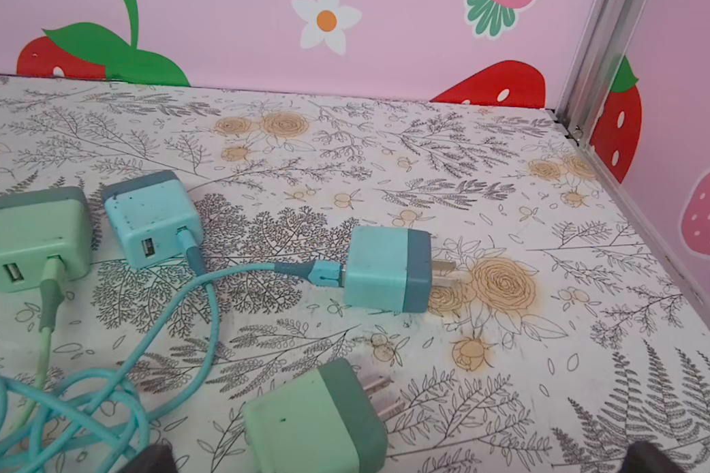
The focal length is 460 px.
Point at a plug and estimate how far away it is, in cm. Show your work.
Position in the image: (149, 205)
Edge pixels: (140, 176), (168, 259)
Size in the image = sqrt((168 - 140)^2 + (259 - 176)^2) = 88 px
True size: about 4.9 cm
Depth = focal length * true size / size in the image = 460 * 4.9 / 88 = 25.6 cm
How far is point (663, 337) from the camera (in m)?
0.27
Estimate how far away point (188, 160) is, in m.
0.33
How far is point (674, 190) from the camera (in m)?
0.39
